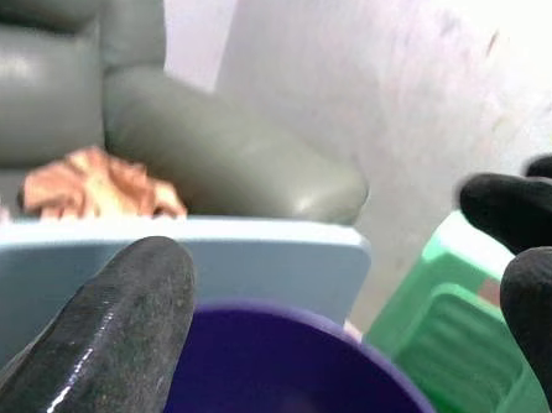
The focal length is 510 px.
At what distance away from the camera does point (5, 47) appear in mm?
899

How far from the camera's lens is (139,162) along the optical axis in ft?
3.129

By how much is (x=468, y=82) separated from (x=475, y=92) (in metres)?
0.027

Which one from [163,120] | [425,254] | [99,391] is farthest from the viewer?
[163,120]

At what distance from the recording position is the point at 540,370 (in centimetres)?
8.5

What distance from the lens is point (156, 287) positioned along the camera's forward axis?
0.265 ft

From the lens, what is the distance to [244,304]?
46.5cm

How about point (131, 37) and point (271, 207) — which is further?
point (131, 37)

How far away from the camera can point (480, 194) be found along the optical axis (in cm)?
15.2

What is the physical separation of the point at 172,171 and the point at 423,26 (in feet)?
2.095

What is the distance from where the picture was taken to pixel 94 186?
85.1cm

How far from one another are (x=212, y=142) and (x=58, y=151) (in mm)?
279

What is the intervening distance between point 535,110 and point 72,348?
105.8cm

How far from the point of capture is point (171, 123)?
0.945 metres

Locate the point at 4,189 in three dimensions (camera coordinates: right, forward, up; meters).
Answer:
(-0.436, 0.848, 0.026)

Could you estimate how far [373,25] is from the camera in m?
1.185

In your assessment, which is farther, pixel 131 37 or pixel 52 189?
pixel 131 37

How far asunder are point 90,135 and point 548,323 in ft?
3.237

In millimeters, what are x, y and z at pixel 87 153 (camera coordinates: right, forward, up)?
(-329, 916, 91)

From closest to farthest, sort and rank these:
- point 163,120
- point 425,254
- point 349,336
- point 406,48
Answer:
point 349,336, point 425,254, point 163,120, point 406,48

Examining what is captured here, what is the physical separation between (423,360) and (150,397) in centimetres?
79.1

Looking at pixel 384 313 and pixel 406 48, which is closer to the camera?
pixel 384 313

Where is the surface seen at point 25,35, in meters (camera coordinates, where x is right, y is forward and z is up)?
(-0.434, 0.921, 0.298)
